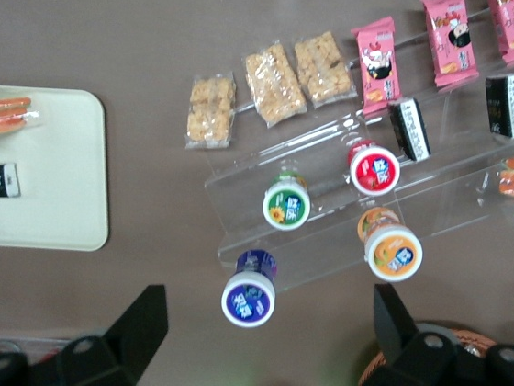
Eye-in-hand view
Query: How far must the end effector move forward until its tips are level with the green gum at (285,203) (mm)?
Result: 254 millimeters.
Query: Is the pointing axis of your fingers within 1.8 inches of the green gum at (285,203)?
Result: Yes.
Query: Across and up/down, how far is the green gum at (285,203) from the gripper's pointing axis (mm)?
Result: Left by 3 millimeters and down by 23 millimeters.
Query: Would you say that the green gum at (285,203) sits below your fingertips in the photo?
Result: No.
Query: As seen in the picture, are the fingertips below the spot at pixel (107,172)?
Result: Yes.
